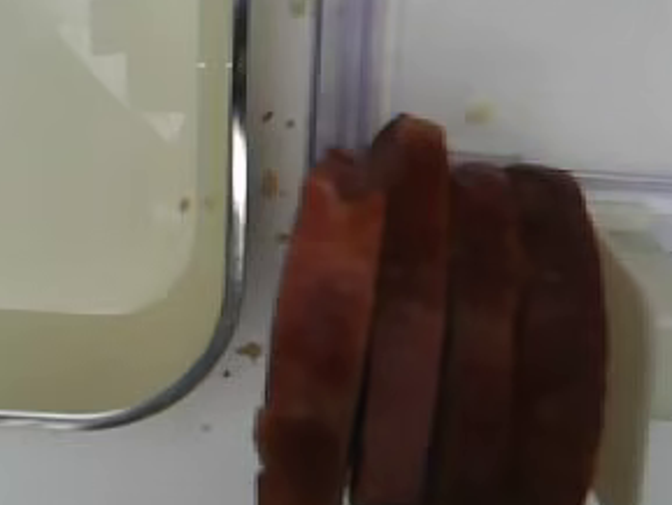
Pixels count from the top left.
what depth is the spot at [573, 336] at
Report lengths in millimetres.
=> 161
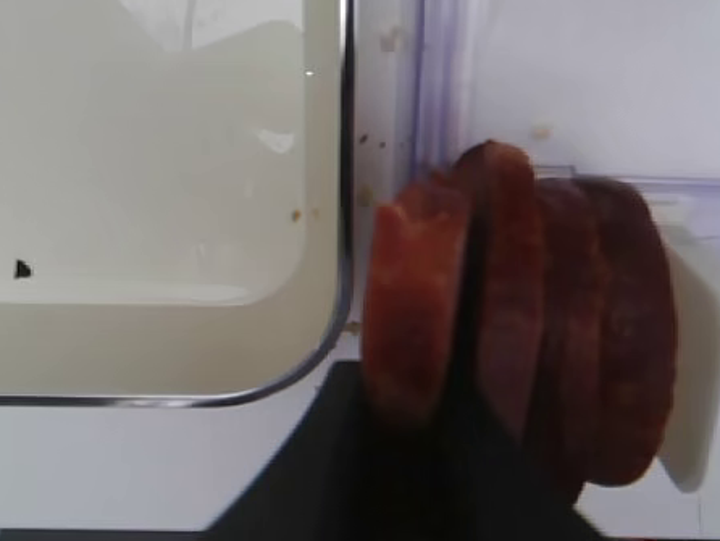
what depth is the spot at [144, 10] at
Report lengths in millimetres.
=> 158
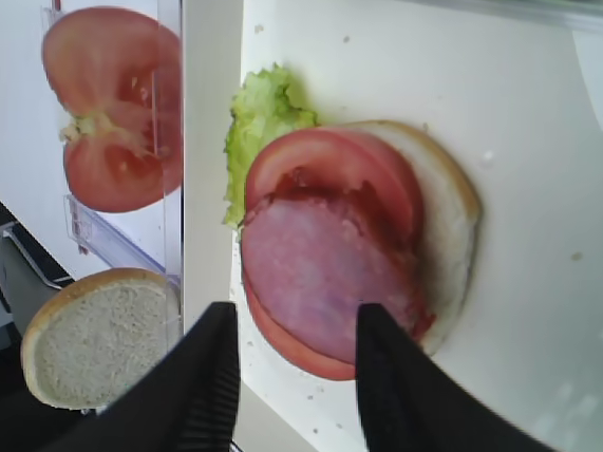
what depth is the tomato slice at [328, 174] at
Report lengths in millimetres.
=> 159
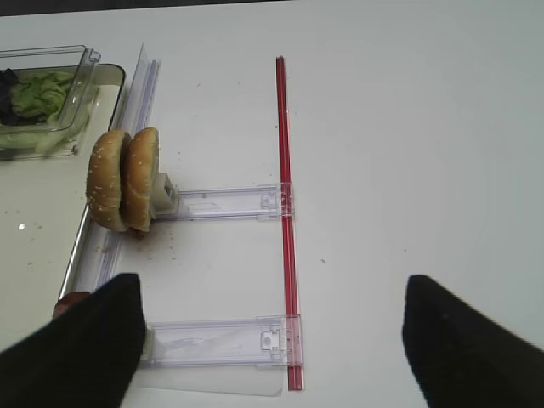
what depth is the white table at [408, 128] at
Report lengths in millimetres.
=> 458
